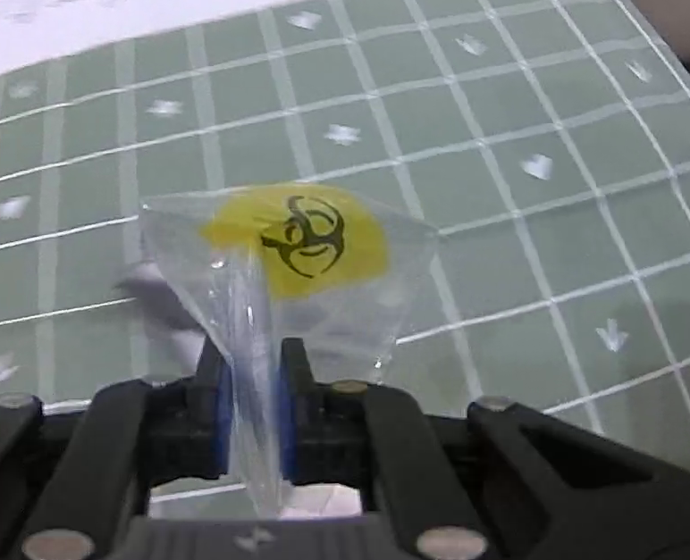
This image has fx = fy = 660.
Could you check if the surface at x=262, y=176 is closer to the camera than 50 cm? (yes/no)

Yes

Is the surface at x=441, y=241 or is the surface at x=252, y=255 the farther one from the camera?

The surface at x=441, y=241 is the more distant one.

Is it the case that the surface at x=682, y=430 is closer to the camera than the surface at x=390, y=505? (yes/no)

No

Using depth, how far is the surface at x=441, y=241 from the surface at x=528, y=137?

Roughly 8.5 cm in a straight line.

How far is it from the surface at x=262, y=176 over to the surface at x=682, y=430?

Around 24.5 cm, point to point.

Quick one: depth of the surface at x=528, y=137?

Depth: 35.3 cm.

Tell me how far into the scene the surface at x=362, y=44 sits, measured from the camera.

39.3 cm or so.

